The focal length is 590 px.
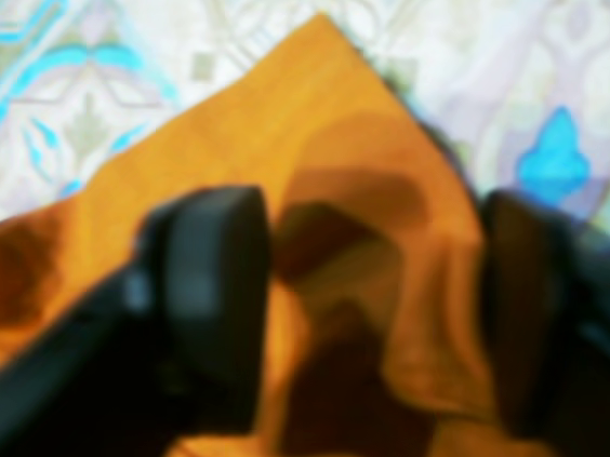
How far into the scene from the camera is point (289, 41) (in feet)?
0.480

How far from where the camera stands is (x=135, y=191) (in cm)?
16.4

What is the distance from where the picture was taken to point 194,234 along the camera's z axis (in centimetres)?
8.8

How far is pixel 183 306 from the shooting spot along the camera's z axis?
87 millimetres

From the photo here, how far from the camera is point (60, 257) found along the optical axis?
15.9cm

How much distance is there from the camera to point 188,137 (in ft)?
0.521

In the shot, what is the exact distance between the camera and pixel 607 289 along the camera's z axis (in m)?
0.077
